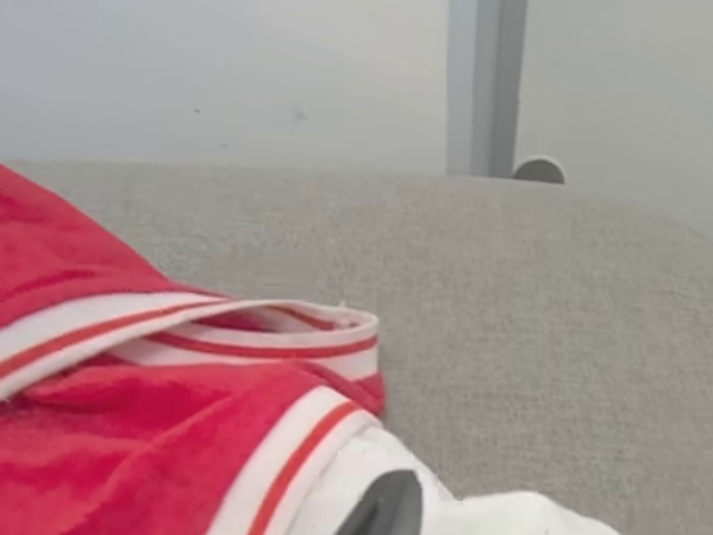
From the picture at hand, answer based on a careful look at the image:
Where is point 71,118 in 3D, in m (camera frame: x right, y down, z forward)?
(-0.176, -0.092, 0.565)

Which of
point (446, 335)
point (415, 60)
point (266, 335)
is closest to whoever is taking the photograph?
point (266, 335)

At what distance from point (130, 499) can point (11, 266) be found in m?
0.067

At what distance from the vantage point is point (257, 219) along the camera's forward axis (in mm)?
362

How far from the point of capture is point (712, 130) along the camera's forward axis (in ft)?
1.958

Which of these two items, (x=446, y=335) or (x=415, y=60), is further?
(x=415, y=60)

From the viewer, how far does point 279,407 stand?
0.626 ft

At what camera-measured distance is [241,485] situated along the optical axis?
18.2cm

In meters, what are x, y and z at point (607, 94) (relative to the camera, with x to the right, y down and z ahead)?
(0.191, -0.135, 0.586)

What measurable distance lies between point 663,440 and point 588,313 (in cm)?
7.2

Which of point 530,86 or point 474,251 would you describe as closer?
point 474,251

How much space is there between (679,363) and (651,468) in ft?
0.196

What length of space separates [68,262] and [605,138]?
1.585 feet

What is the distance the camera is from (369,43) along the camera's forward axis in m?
0.528

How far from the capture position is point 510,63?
574 millimetres

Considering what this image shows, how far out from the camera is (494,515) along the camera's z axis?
0.171 m

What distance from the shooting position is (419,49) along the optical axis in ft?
1.731

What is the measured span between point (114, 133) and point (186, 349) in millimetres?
385

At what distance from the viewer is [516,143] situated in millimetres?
614

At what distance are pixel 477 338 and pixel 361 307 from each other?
0.151 ft

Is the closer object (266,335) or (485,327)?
(266,335)

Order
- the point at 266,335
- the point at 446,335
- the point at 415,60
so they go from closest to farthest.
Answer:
1. the point at 266,335
2. the point at 446,335
3. the point at 415,60

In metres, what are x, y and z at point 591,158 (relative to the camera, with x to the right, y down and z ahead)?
(0.189, -0.090, 0.619)
